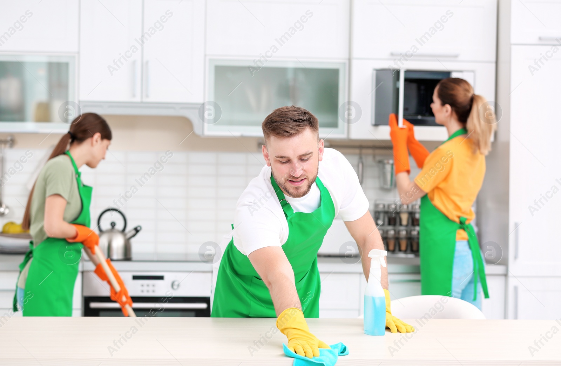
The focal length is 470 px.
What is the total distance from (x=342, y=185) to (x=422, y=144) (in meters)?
1.56

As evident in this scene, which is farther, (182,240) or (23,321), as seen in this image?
(182,240)

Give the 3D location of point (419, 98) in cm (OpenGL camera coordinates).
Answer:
(72, 44, -245)

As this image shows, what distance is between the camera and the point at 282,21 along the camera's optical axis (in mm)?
2486

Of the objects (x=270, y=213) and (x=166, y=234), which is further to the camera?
(x=166, y=234)

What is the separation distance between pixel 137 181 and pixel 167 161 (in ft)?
0.68

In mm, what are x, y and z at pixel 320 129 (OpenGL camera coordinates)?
(216, 286, -2535)

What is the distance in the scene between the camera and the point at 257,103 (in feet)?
8.38

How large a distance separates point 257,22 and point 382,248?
5.12 feet

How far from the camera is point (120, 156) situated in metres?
2.74

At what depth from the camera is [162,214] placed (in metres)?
2.76

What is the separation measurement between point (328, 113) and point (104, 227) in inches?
56.0

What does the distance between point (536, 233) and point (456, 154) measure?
0.63m

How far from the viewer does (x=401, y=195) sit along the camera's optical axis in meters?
2.31

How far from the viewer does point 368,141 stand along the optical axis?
2.80 m

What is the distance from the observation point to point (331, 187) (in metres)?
1.35

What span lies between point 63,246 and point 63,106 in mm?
811

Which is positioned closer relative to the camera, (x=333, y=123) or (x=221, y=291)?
(x=221, y=291)

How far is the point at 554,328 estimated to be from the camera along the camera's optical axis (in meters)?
1.19

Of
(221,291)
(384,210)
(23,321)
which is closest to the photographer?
(23,321)

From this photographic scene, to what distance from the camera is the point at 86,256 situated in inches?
92.4

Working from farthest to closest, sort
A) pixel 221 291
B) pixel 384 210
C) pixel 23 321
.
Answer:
1. pixel 384 210
2. pixel 221 291
3. pixel 23 321

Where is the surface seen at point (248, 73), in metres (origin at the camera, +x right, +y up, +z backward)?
(-0.17, 0.58, -2.52)
